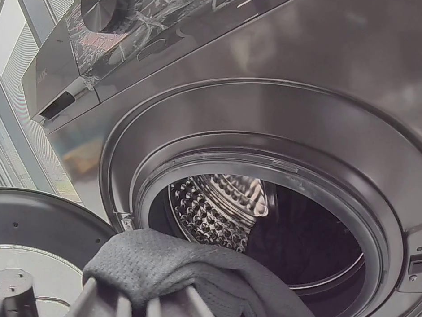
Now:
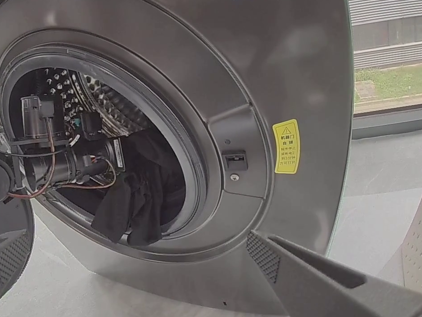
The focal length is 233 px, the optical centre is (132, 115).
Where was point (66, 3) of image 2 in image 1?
[282, 110]
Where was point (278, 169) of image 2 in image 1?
out of view
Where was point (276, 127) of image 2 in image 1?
out of view
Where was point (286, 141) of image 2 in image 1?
out of view
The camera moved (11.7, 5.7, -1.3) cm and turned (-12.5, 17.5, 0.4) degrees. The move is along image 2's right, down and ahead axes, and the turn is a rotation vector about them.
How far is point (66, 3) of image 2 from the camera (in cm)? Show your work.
In image 1: (282, 110)
Lens distortion: too large to triangulate
Depth by eye ≈ 18.7 cm
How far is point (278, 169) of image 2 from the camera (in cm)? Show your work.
In image 1: out of view, so can't triangulate
Depth by eye ≈ 17.9 cm
